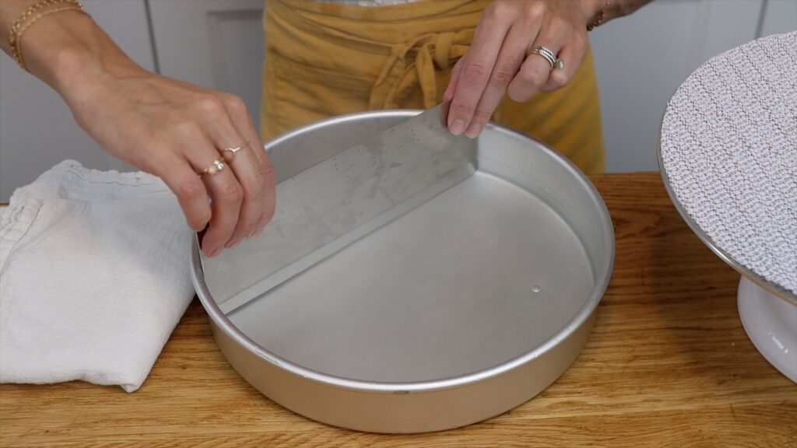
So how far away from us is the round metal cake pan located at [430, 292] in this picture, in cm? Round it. It's roughly 74 centimetres from the lens.
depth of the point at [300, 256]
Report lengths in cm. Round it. It's roughly 76 centimetres from the lens.
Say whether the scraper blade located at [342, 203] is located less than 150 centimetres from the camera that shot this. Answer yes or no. yes
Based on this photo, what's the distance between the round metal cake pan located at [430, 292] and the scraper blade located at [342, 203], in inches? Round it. Straight line: 3 inches.
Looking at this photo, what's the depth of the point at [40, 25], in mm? 686 millimetres from the camera.
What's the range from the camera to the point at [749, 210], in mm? It's about 626 millimetres away.
